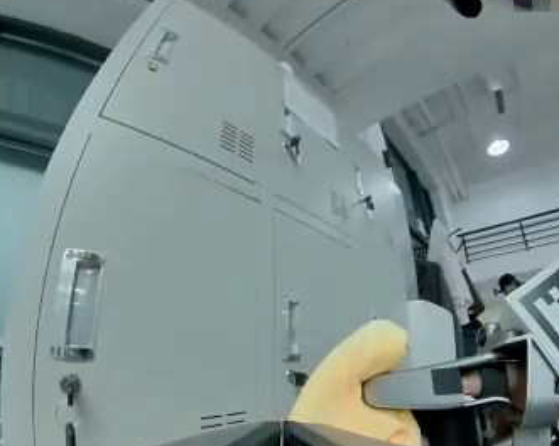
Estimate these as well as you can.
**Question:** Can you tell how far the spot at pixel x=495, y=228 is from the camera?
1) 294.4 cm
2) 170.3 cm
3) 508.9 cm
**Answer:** 3

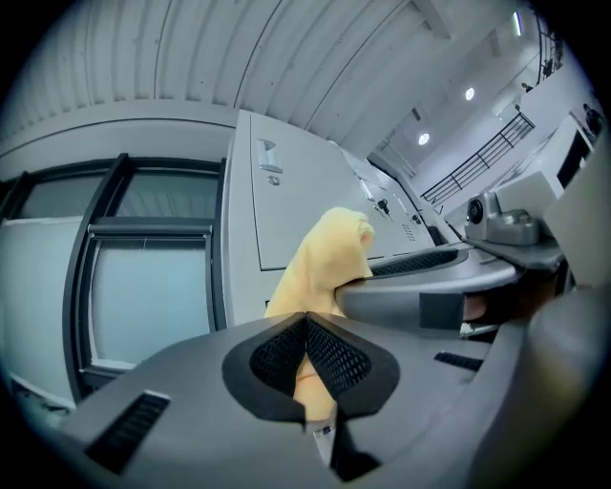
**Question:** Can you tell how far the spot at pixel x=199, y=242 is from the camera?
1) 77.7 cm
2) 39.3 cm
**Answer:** 1

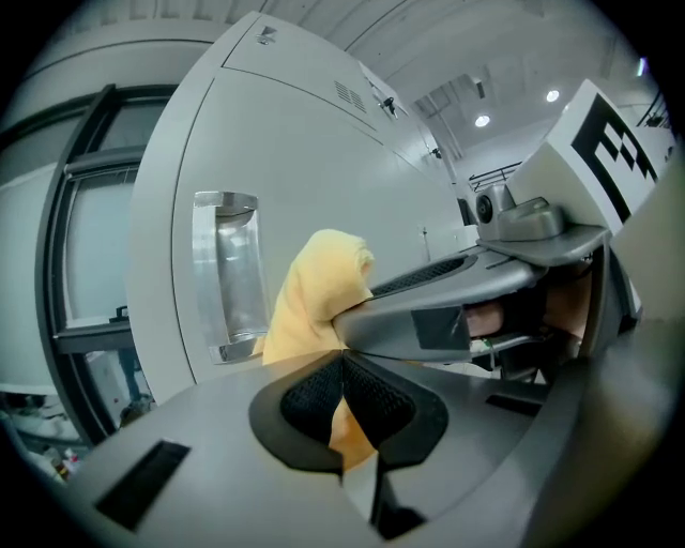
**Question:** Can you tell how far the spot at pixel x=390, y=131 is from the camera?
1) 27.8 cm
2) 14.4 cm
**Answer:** 1

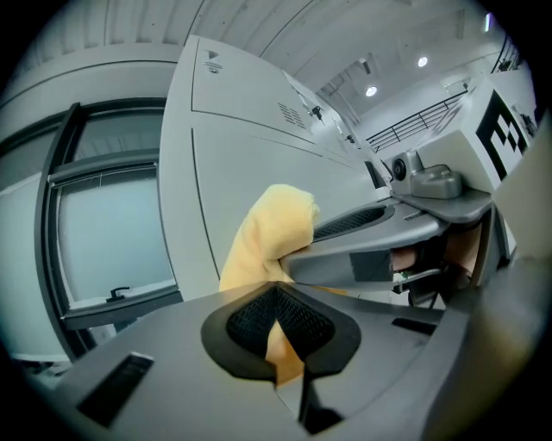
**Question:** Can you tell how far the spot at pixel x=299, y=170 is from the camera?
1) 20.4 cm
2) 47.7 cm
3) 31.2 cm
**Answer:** 1

